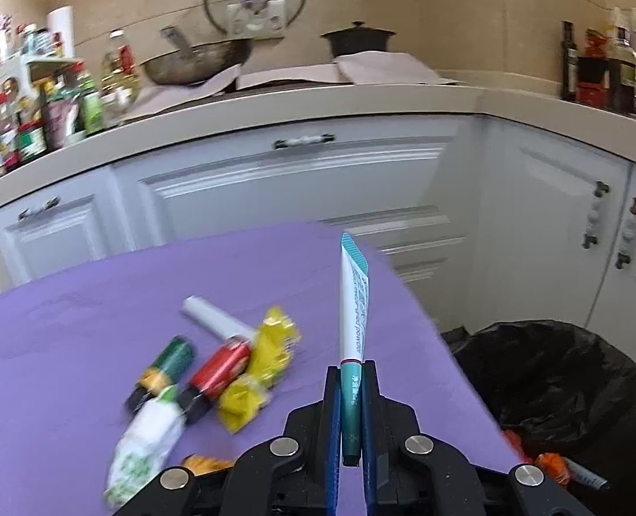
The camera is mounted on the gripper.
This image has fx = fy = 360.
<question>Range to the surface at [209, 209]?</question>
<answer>The camera is 27.2 inches from the surface at [209, 209].</answer>
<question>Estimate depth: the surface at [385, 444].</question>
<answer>I'd estimate 2.9 inches.</answer>
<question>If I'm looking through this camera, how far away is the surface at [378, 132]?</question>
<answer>Somewhere near 26.7 inches.</answer>
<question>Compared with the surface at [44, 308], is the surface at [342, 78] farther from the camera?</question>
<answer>Yes.</answer>
